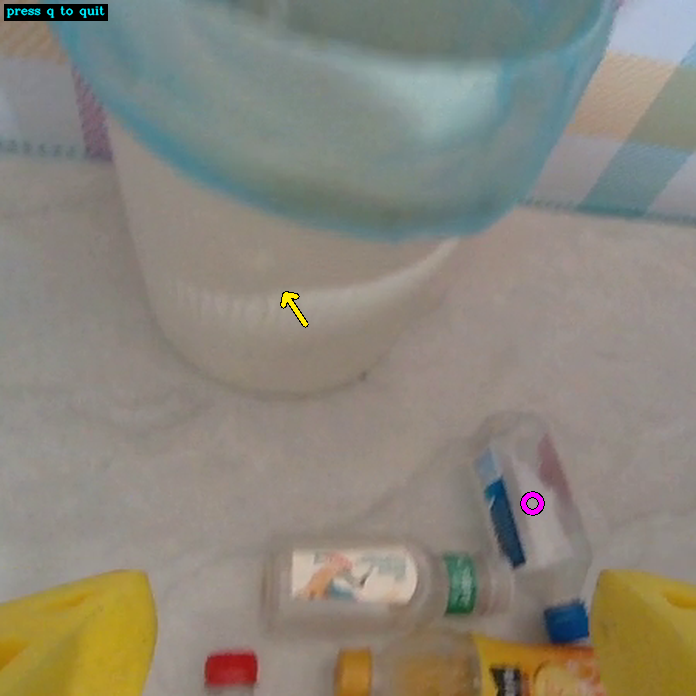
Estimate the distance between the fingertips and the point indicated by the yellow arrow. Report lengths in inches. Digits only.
10.4
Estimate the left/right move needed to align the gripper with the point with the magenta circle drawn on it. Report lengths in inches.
4.6 right
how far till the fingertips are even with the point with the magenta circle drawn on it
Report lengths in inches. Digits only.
10.9
